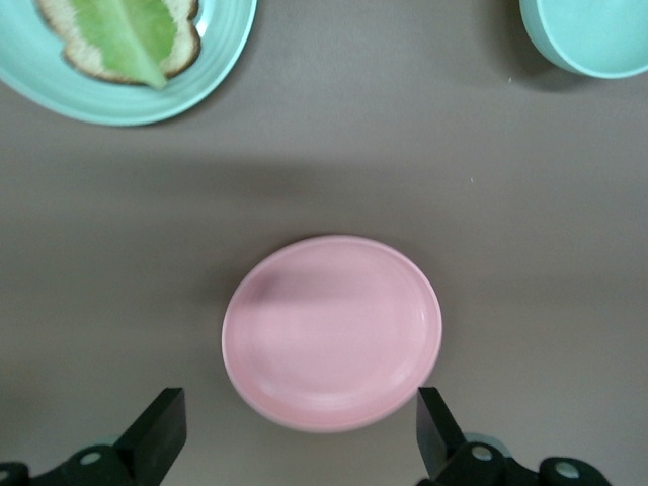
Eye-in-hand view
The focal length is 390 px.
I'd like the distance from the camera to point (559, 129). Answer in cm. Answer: ~33.4 cm
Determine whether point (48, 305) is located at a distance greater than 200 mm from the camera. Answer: yes
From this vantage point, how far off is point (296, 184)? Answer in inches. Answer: ~12.8 in
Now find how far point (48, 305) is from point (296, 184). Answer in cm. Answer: ~23.8 cm
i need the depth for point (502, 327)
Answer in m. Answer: ~0.394 m
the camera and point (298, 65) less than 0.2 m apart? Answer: no
